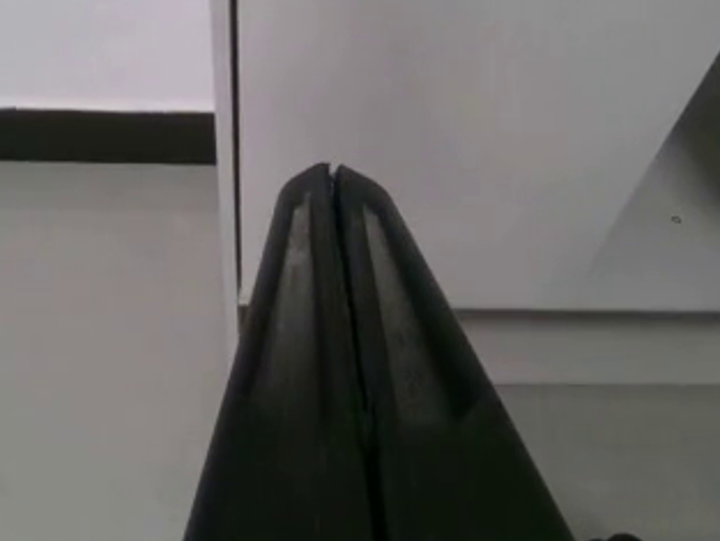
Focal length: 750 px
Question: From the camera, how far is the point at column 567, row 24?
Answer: 33.3 cm

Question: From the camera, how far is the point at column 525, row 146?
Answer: 39.3 cm

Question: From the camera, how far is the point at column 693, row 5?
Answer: 32.7 cm

